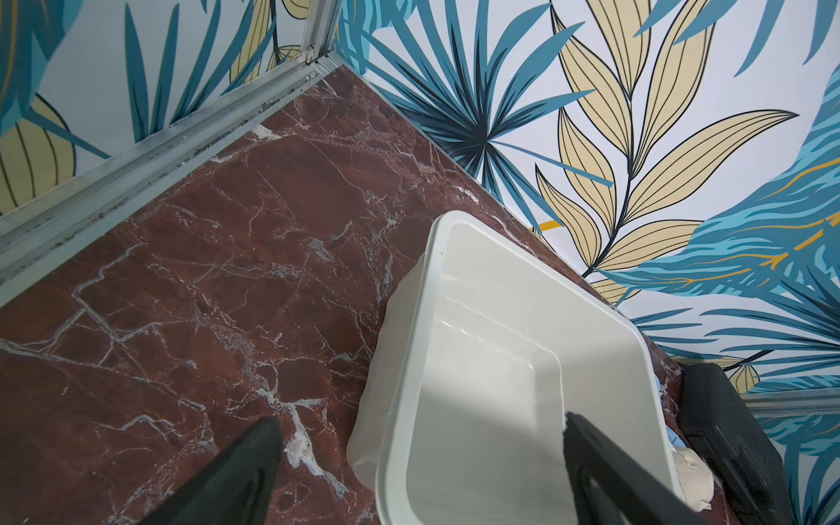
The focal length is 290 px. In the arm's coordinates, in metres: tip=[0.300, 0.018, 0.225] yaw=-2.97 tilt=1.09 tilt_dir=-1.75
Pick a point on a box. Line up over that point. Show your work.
Box: pixel (500, 281)
Going straight down, the gripper lands at: (281, 436)
Gap right in the picture ≈ 0.162 m
Gap up in the picture ≈ 0.129 m
Picture right, in the arm's axes = (cos(yaw), sin(yaw)) = (cos(-2.97), sin(-2.97)) = (-0.985, -0.171)
Picture up, in the arm's axes = (-sin(yaw), cos(yaw)) = (0.171, -0.985)
Move = gap right × picture right + gap up × picture up = 0.162 × (-0.985, -0.171) + 0.129 × (0.171, -0.985) = (-0.138, -0.155) m
Target = tip + move = (0.300, 0.018) + (-0.138, -0.155) = (0.162, -0.137) m
Length of the move = √((-0.138)² + (-0.155)²) = 0.208 m
Lined up already (within 0.02 m)? 0.208 ≥ 0.02, so no
